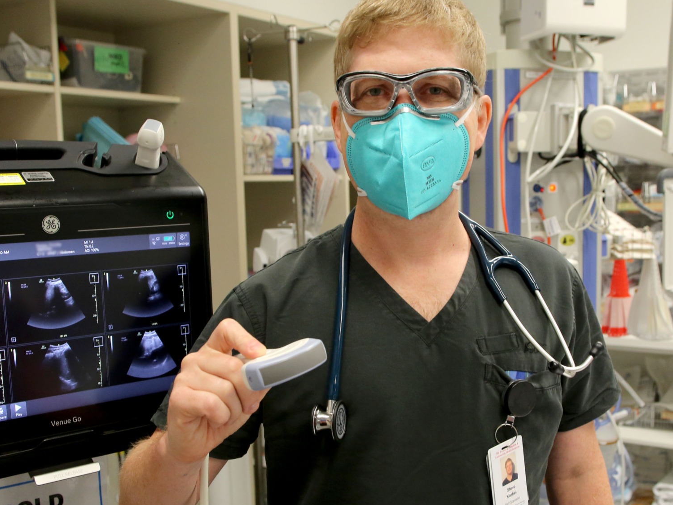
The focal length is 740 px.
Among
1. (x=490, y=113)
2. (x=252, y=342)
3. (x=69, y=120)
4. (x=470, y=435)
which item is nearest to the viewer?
(x=252, y=342)

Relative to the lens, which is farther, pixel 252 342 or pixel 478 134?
pixel 478 134

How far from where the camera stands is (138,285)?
3.67 feet

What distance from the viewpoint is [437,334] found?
1.10 m

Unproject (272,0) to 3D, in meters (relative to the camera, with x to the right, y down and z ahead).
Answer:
(-0.29, -1.13, 3.40)

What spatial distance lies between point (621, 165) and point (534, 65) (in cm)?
159

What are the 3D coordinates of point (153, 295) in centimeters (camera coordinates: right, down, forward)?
(-28, 7, 114)

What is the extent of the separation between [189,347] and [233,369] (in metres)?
0.38

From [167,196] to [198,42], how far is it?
72.9 inches

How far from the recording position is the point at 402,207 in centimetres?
109

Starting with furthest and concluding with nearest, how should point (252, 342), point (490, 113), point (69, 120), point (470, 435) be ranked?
point (69, 120), point (490, 113), point (470, 435), point (252, 342)

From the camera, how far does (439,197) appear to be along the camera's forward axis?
1.12m

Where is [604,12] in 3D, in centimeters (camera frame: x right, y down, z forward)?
(80, -71, 219)

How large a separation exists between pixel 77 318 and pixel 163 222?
0.19m

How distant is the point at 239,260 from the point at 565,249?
119 cm

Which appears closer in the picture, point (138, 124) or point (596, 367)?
point (596, 367)

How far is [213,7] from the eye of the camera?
2.71 metres

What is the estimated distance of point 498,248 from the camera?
47.7 inches

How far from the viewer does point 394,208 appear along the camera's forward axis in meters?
1.10

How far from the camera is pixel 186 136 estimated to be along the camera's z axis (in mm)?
2900

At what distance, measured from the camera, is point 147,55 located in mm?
3022

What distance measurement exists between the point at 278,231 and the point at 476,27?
1.76 metres
